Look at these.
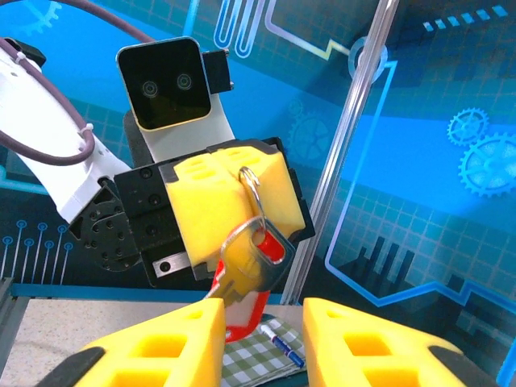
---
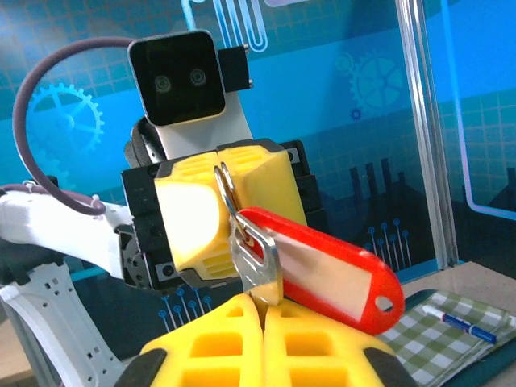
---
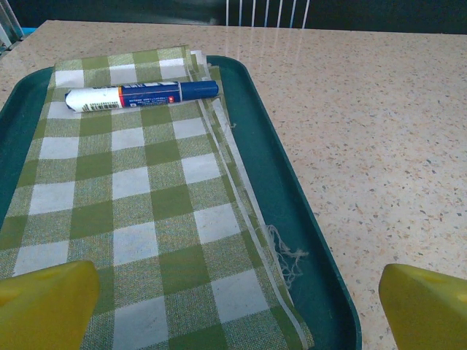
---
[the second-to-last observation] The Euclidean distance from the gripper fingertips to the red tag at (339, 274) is 1.3 inches.
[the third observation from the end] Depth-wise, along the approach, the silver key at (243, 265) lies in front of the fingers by 0.6 inches.
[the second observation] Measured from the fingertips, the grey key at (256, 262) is 0.9 inches away.
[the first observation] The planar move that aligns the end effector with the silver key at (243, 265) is 0.3 inches to the left and 0.2 inches up.
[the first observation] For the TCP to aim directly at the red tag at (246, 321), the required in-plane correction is 0.3 inches to the left and 1.1 inches down.
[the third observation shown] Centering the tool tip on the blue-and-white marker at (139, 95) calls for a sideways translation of 3.4 inches to the left.
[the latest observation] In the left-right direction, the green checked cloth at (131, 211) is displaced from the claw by 2.7 inches to the left.
